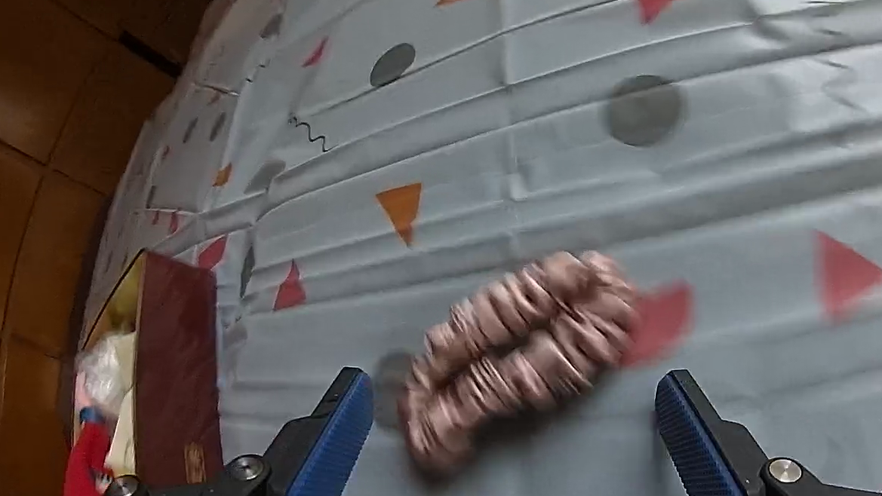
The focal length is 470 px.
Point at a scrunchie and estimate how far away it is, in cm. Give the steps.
Pixel: (523, 349)
Opposite edges: (473, 294), (546, 413)
Apparent size = √((546 − 473)² + (413 − 294)²) = 140 px
Real size ≈ 4.1 cm
Distance = focal length × real size ÷ apparent size = 470 × 4.1 ÷ 140 = 13.8 cm
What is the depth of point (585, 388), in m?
0.132
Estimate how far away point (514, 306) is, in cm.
13.3
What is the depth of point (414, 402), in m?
0.138
